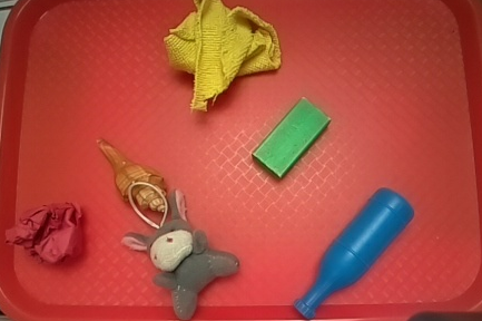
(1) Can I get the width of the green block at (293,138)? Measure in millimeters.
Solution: Around 31 mm across.
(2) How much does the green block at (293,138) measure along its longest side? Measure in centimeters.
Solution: It's about 6.4 cm long.
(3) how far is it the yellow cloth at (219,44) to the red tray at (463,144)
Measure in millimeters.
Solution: Roughly 213 mm in a straight line.
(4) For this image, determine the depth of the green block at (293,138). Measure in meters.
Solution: Around 0.287 m.
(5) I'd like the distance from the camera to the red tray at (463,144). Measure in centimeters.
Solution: The camera is 29.6 cm from the red tray at (463,144).
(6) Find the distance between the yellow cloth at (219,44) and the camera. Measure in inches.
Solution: That's 10.9 in.
